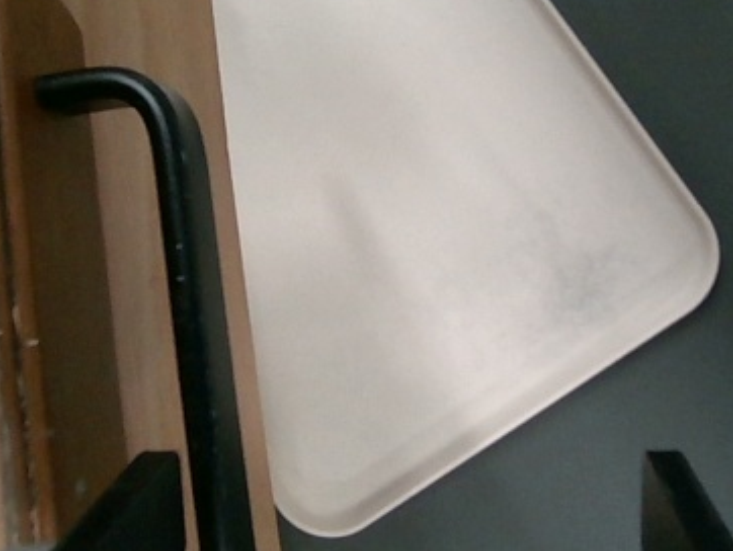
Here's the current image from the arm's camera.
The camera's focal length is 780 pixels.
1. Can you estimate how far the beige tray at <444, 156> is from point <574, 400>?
It's about 144 mm.
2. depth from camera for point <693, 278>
It's about 381 mm away.
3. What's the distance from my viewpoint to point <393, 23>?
It's about 415 mm away.
